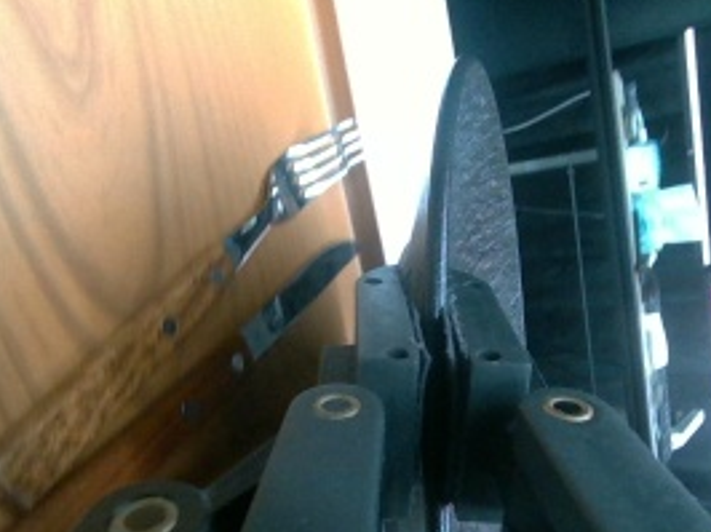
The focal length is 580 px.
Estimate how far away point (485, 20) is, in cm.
166.2
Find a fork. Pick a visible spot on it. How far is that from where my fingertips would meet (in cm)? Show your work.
Where the fingertips would meet: at (416, 336), depth ≈ 11.2 cm
Fork: at (319, 161), depth ≈ 26.9 cm
Forward = object depth - fingertip depth = 26.9 - 11.2 = 15.7 cm
Right of the fingertips ≈ -3.2 cm
Down from the fingertips ≈ -7.2 cm
Straight-line distance = sqrt(forward^2 + right^2 + down^2) = sqrt(15.7^2 + (-3.2)^2 + (-7.2)^2) = 17.6 cm
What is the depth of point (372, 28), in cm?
34.3
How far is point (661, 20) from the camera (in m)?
1.522
